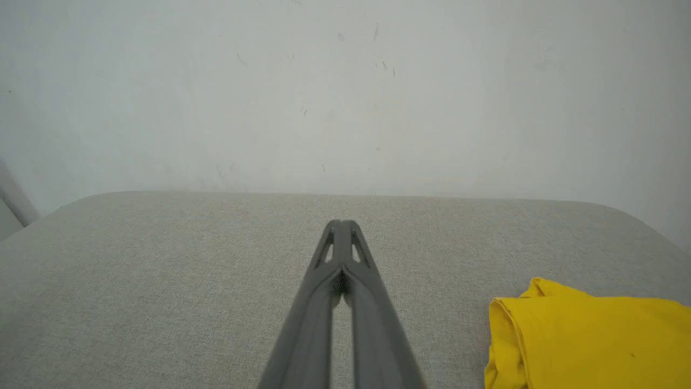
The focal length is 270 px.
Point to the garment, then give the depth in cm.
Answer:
[588, 341], 18.8 cm

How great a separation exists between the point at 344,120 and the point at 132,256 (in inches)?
17.08

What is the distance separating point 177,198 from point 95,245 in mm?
142

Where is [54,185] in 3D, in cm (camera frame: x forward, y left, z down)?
(78.2, 89.1, -2.4)

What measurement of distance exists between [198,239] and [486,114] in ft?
1.843

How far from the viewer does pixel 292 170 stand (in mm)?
657

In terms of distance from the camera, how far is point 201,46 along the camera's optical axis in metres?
0.524

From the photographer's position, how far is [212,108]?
0.597 metres

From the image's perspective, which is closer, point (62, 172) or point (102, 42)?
point (102, 42)

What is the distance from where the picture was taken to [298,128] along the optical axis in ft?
1.957

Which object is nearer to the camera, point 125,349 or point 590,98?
point 125,349

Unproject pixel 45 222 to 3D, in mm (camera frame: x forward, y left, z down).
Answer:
(423, 499, 49)

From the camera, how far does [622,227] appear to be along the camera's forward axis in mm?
379

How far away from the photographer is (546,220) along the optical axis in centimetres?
39.9

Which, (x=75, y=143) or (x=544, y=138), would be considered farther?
(x=75, y=143)

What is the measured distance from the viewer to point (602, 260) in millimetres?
314

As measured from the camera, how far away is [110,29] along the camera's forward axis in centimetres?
52.4

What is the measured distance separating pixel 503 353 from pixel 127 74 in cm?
80.6
